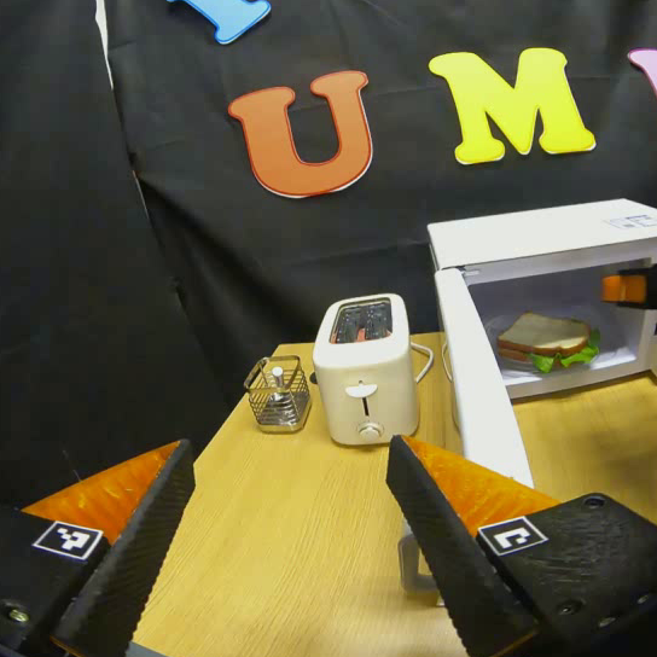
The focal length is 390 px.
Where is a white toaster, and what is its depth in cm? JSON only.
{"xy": [365, 367], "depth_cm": 40.7}
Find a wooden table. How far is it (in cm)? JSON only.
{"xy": [275, 565], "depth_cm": 29.1}
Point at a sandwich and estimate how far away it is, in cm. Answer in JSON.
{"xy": [547, 341], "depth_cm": 45.0}
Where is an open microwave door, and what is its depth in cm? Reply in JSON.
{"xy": [481, 387], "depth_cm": 19.5}
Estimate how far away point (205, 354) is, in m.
0.89
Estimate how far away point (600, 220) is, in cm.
41.7
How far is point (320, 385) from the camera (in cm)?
43.5
